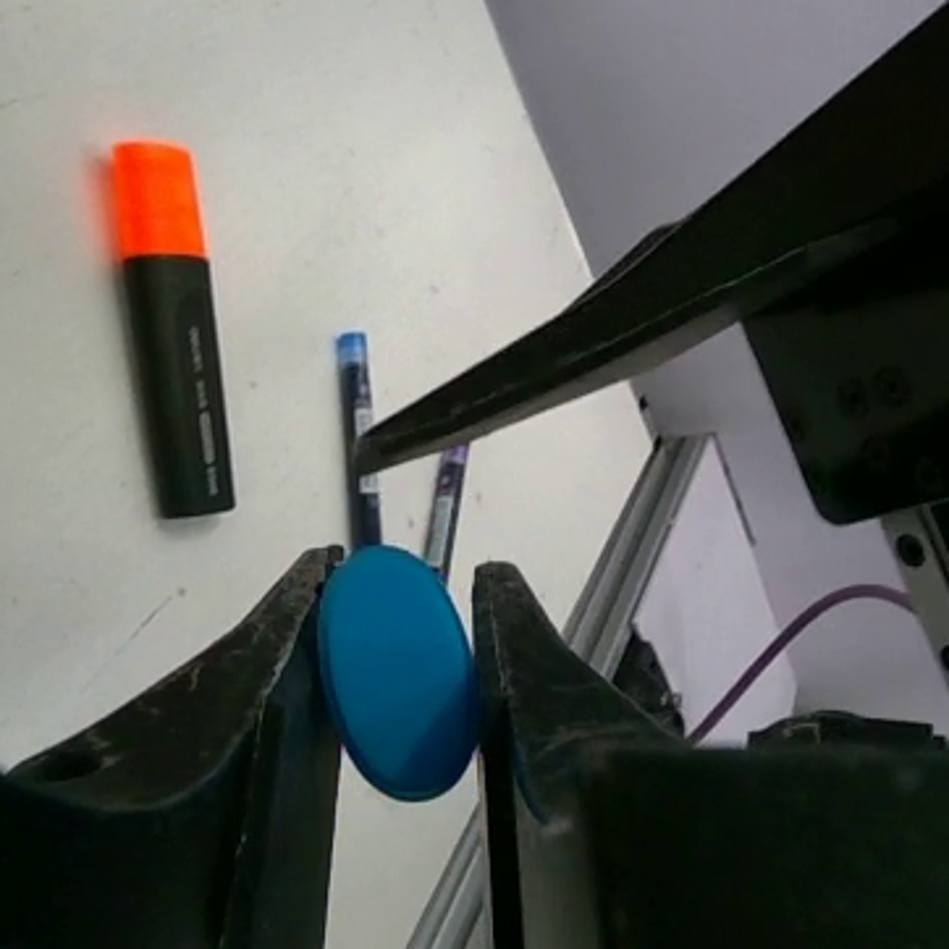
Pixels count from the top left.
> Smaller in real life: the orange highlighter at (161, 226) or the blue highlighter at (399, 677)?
blue highlighter
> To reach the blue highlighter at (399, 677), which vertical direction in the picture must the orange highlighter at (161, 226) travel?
down
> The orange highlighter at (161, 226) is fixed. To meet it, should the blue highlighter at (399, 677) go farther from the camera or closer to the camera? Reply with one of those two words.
farther
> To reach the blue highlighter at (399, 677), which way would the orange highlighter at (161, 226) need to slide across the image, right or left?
right
